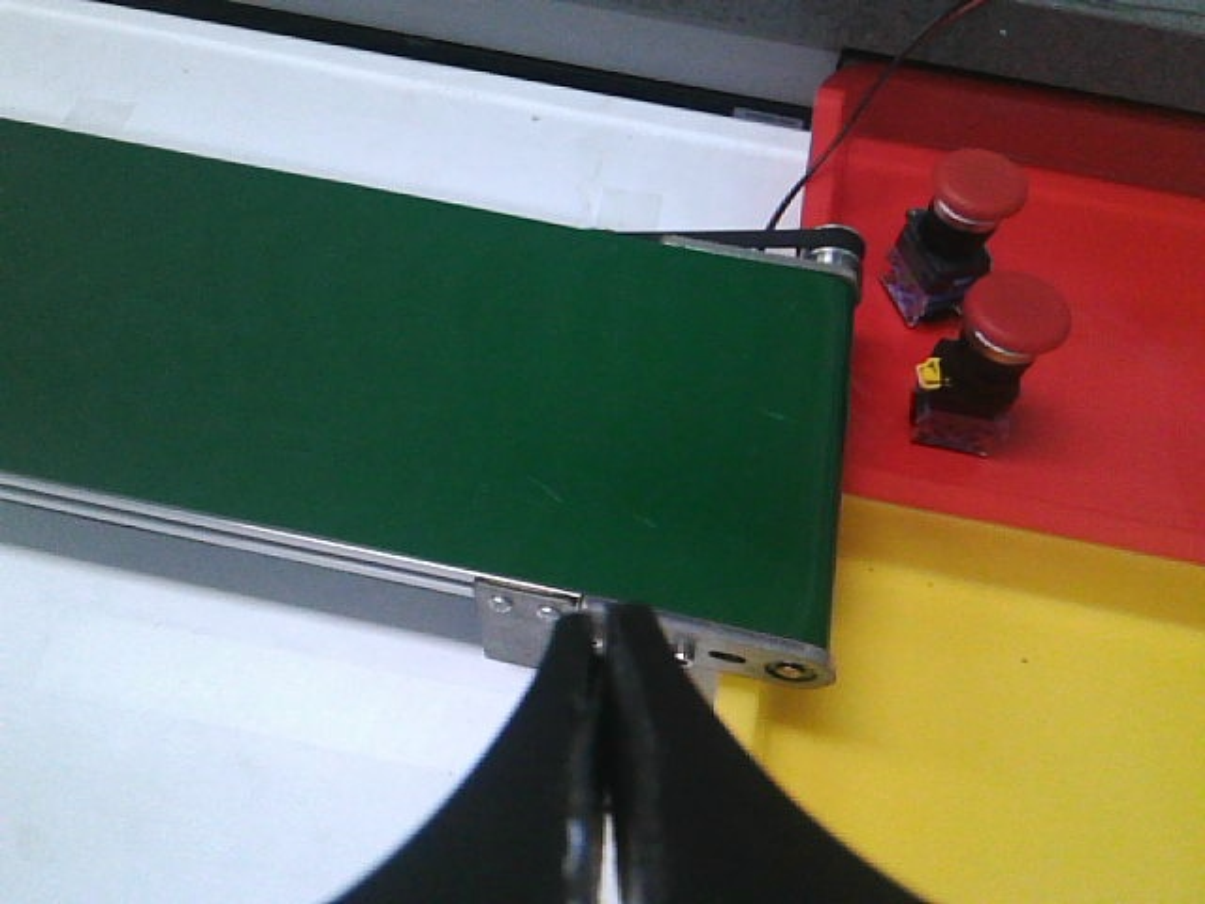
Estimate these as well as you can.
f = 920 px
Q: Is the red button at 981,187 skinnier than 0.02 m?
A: no
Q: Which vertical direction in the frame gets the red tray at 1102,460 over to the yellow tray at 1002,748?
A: down
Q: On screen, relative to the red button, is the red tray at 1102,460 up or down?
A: down
